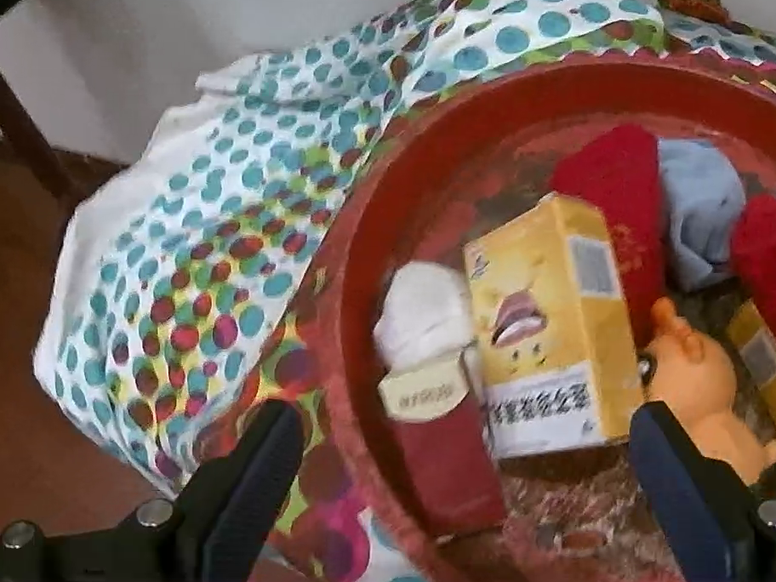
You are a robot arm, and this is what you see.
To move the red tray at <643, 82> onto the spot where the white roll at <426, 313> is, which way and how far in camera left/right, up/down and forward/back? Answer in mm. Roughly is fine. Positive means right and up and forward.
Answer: (-127, -132, -94)
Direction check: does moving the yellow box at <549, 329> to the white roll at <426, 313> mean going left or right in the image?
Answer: left
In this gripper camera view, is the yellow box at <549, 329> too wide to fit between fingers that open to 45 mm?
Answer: Yes
